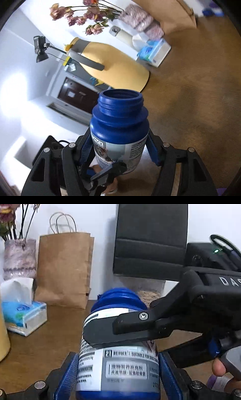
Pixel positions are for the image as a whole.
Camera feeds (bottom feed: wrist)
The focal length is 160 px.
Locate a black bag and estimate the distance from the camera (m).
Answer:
[149, 234], 0.481 m

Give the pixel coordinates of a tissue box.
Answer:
(26,315)

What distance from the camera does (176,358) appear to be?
143 millimetres

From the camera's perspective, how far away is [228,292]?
0.071 meters

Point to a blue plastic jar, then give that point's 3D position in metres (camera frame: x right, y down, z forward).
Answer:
(119, 368), at (-0.001, 0.040, 0.087)

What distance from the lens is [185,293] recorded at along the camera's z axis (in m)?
0.075

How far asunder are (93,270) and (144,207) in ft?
1.023

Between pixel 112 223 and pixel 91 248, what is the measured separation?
147mm

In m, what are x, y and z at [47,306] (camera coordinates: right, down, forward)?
(-0.257, 0.013, 0.505)

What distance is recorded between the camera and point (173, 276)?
529mm

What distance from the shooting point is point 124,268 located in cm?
51.1

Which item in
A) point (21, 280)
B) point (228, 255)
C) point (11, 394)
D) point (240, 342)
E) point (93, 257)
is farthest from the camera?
point (93, 257)

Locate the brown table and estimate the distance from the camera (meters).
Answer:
(43, 355), 0.264 meters

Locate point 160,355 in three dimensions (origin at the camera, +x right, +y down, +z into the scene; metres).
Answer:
(0.030, 0.039, 0.108)

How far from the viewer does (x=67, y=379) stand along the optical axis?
82mm

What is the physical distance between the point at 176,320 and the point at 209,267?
7.7 cm

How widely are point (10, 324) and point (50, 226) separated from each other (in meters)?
0.403

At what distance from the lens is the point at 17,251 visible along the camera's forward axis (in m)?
0.410

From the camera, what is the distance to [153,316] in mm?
91

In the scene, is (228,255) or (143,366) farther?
(228,255)

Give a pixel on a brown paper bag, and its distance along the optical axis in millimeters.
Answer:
(65, 267), 506 millimeters

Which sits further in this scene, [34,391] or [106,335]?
[106,335]
